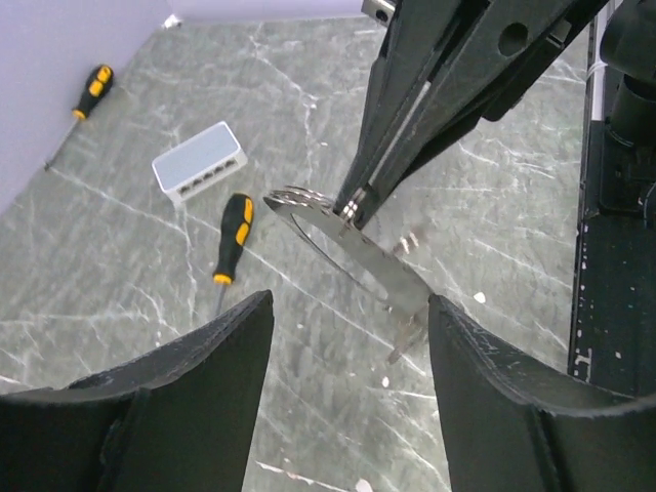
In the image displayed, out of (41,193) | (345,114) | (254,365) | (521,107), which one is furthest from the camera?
(41,193)

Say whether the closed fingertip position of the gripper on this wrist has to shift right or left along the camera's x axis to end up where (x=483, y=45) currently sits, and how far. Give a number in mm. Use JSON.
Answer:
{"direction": "right", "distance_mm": 40}

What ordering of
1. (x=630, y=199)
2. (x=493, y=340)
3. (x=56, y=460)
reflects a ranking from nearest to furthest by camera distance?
(x=56, y=460), (x=493, y=340), (x=630, y=199)

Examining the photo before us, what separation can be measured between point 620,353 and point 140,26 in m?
0.856

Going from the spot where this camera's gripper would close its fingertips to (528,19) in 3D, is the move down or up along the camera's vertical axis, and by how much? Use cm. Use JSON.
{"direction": "up", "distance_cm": 8.5}

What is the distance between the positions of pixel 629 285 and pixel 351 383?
23.9cm

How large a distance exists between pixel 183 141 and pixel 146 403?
586mm

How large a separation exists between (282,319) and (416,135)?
0.971ft

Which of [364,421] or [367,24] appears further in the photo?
[367,24]

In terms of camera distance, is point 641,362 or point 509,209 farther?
point 509,209

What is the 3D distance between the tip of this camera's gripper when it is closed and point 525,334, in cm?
24.8

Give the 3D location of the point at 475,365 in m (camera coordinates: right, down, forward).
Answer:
(0.029, 0.023, 0.084)

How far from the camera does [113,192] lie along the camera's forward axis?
590mm

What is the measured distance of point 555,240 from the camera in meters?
0.374

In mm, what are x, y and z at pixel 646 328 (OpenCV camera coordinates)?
(240, 62, 311)

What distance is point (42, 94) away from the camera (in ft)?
2.169

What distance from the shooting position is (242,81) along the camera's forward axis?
646 mm

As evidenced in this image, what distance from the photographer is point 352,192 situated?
0.159m

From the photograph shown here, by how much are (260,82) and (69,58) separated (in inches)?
11.68

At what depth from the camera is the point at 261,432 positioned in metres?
0.363

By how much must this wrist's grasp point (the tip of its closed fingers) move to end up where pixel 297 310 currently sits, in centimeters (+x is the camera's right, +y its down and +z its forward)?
(-3.5, 4.1, 26.5)

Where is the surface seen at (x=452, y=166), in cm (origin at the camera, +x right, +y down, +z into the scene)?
(13.0, -8.3, 45.3)

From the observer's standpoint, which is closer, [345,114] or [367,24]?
[345,114]

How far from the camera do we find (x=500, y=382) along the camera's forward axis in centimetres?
7.4

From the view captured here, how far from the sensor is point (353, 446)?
33.5 centimetres

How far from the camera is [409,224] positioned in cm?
42.9

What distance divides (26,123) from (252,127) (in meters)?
0.328
